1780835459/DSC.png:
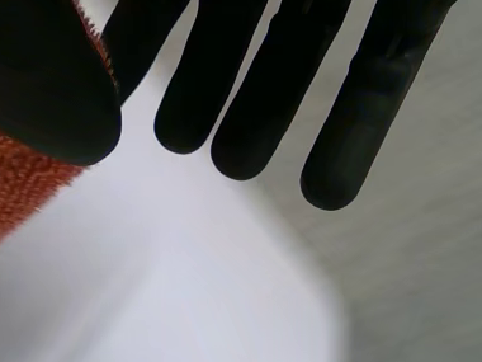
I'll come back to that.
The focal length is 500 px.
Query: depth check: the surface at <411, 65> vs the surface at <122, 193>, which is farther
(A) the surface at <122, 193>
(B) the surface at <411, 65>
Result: A
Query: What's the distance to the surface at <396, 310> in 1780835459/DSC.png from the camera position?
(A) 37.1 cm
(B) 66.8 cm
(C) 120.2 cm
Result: B
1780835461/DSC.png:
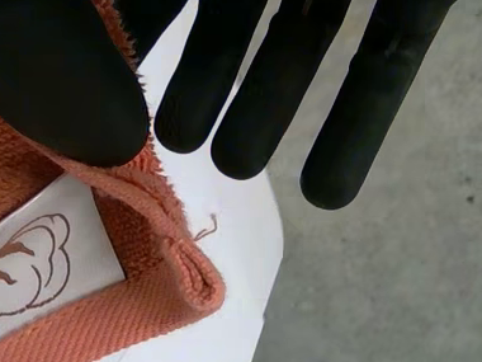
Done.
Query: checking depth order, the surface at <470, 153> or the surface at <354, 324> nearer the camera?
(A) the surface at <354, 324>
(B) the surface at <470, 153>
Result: B
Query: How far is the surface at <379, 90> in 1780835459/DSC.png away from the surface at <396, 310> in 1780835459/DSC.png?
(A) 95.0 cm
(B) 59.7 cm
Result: B
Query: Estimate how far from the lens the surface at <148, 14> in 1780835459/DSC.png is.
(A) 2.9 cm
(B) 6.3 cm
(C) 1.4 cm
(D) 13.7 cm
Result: D
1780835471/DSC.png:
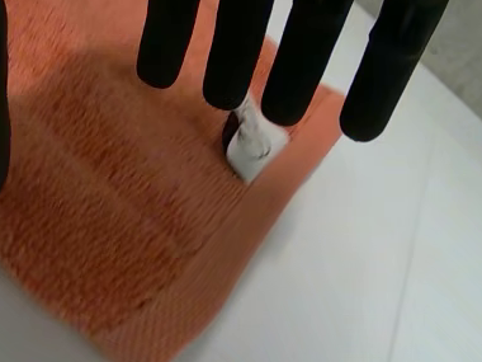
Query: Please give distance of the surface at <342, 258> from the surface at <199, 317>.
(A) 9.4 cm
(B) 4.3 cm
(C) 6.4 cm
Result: A
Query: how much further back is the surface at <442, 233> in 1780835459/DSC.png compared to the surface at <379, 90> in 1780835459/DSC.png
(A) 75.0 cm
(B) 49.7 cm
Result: B
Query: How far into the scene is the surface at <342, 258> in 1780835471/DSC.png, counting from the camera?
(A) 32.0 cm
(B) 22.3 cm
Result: B
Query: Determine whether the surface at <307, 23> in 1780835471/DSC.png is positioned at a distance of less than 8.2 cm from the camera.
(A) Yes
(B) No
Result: B
